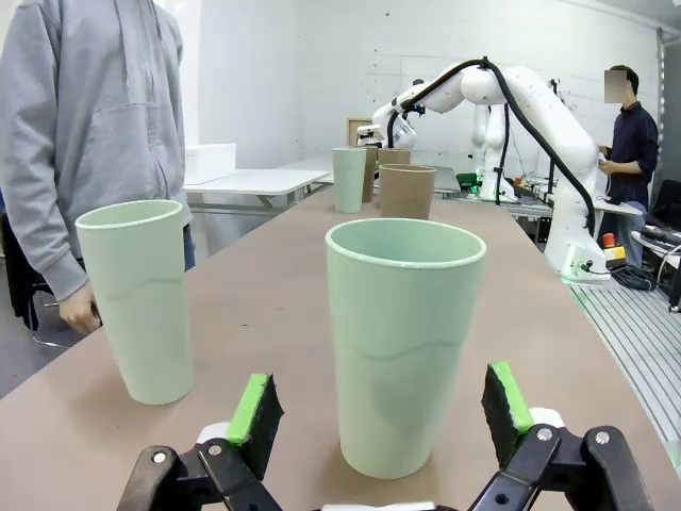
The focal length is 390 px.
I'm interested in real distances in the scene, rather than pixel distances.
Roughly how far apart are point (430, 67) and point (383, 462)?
3807 millimetres

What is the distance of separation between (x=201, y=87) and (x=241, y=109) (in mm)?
517

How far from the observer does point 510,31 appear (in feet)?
9.911

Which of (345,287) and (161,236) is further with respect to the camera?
(161,236)

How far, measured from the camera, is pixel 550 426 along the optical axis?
0.083 m

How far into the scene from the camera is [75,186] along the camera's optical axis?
0.569 meters

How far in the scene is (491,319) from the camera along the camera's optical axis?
17.57 inches

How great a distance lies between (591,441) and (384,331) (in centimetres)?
11.9

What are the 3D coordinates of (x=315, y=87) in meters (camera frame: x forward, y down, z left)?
(3.626, -1.759, 0.260)

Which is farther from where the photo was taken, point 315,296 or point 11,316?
point 11,316

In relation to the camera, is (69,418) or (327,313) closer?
(69,418)

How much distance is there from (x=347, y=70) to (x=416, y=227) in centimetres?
377.6

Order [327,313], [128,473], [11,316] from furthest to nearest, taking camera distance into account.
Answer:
1. [11,316]
2. [327,313]
3. [128,473]

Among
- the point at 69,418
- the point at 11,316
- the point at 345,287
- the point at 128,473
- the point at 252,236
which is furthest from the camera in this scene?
the point at 11,316

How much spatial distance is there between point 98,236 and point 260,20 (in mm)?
2937

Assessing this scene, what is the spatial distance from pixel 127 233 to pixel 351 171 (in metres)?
0.743

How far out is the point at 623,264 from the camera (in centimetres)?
96.2

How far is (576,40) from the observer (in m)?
2.854

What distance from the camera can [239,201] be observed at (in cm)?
167.7

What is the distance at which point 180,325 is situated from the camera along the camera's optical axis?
292 millimetres

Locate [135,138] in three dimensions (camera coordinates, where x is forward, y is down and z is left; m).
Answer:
(0.622, -0.229, 0.381)

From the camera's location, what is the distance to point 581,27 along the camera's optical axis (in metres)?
2.783

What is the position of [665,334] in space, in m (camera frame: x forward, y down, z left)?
(0.634, 0.162, -0.724)
